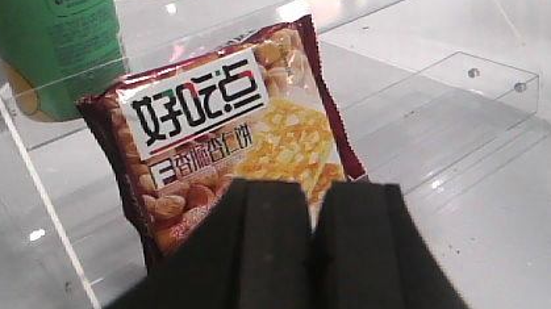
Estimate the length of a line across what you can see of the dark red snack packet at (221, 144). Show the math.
True span ≈ 13.6 cm
Edge pixels: (118, 181), (335, 105)
Span in pixels = √((335 - 118)² + (181 - 105)²) = 230 px
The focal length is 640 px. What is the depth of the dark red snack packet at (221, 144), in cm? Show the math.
Distance from the camera = focal length · true span / span in pixels = 640 · 13.6 / 230 = 37.8 cm
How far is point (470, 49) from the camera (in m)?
0.627
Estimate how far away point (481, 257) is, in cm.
36.4
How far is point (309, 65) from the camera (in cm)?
38.4
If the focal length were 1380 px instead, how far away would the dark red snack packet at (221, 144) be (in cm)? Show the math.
Distance from the camera = focal length · true span / span in pixels = 1380 · 13.6 / 230 = 81.6 cm
